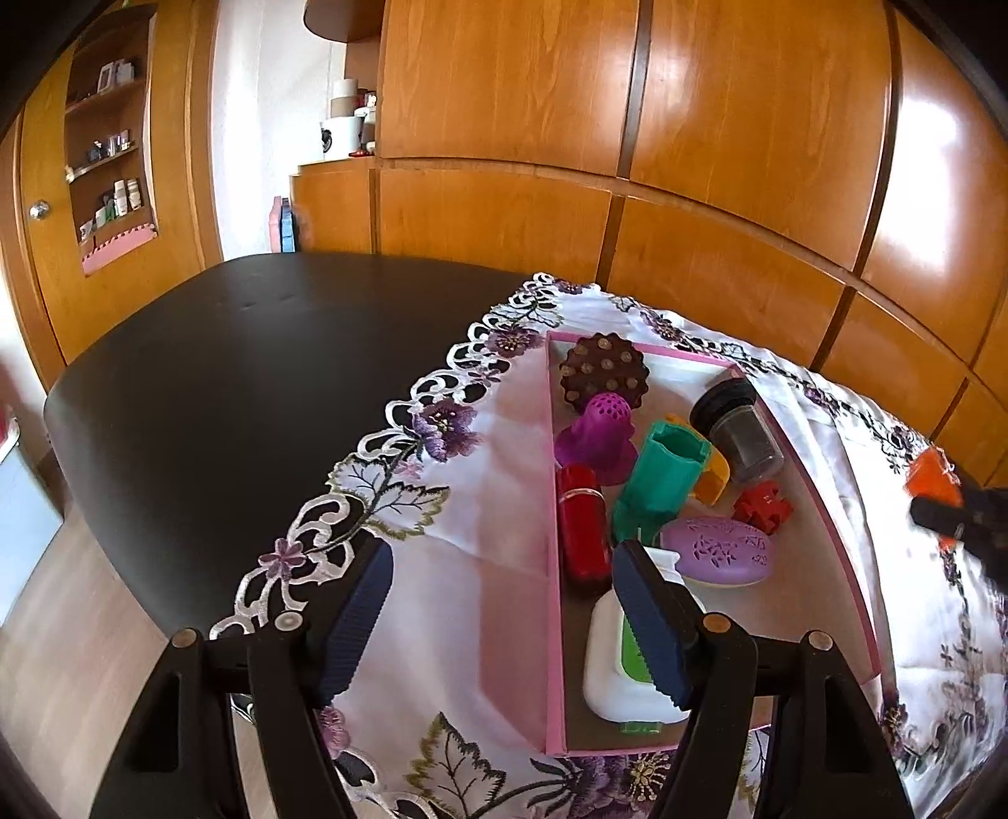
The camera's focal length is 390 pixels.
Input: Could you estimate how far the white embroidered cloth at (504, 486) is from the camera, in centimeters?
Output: 22.9 centimeters
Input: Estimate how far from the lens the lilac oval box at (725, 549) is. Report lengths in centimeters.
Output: 16.8 centimeters
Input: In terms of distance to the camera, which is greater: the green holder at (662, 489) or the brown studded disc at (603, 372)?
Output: the brown studded disc
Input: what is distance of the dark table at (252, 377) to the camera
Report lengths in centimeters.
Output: 30.1 centimeters
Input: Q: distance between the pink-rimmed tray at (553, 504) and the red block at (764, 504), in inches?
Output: 5.8 inches
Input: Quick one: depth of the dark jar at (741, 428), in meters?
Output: 0.226 meters
